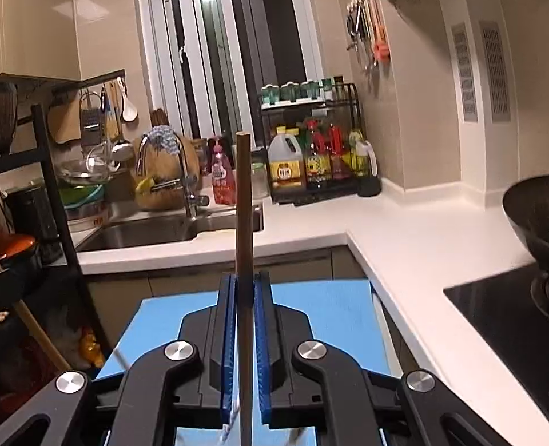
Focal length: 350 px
Of the surface at (x=480, y=122) and the surface at (x=323, y=401), the one with the larger depth is the surface at (x=480, y=122).
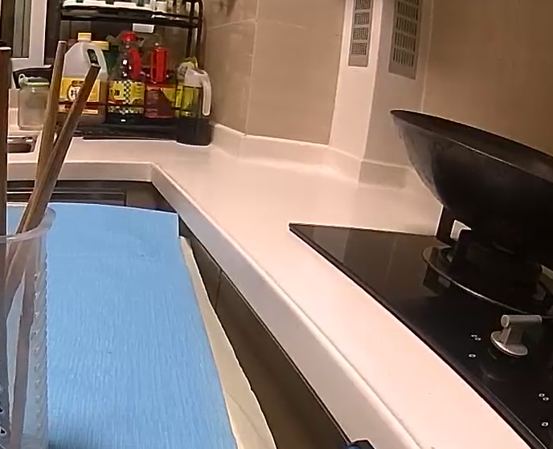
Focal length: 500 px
Of the surface at (x=157, y=14) and the surface at (x=333, y=349), the one with the larger depth is the surface at (x=157, y=14).
